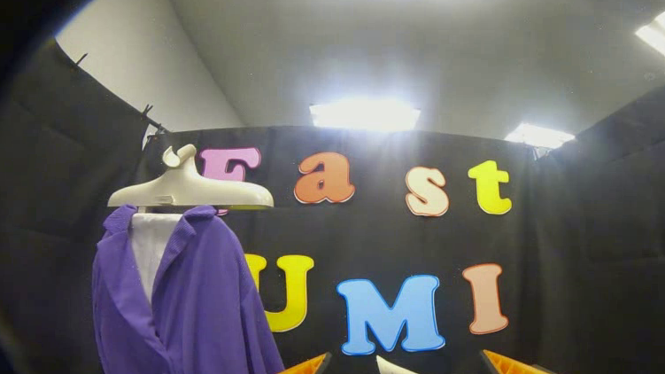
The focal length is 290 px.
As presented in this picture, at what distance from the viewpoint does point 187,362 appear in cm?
32.2

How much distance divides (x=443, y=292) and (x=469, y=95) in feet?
8.764

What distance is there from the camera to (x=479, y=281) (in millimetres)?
887

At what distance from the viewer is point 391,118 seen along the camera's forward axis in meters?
3.099

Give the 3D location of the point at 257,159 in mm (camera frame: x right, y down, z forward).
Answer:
(-298, -127, 1116)

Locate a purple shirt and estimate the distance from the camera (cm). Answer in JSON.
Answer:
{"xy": [192, 315], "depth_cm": 36.3}

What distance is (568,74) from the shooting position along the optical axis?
1.969 m

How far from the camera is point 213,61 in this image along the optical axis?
102.23 inches

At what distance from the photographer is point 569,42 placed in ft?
5.211

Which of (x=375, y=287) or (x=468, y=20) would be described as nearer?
(x=375, y=287)

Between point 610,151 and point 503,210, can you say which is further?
point 503,210

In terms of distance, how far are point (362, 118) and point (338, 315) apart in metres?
2.652

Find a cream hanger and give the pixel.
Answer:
[190, 188]

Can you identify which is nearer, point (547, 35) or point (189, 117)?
point (547, 35)

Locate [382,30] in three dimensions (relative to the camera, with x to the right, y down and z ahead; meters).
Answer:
(0.317, -1.562, 2.140)

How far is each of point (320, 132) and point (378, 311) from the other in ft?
2.716

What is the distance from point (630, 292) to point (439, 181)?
0.846 meters

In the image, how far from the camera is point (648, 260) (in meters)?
0.400

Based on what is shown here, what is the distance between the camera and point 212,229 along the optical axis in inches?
17.13
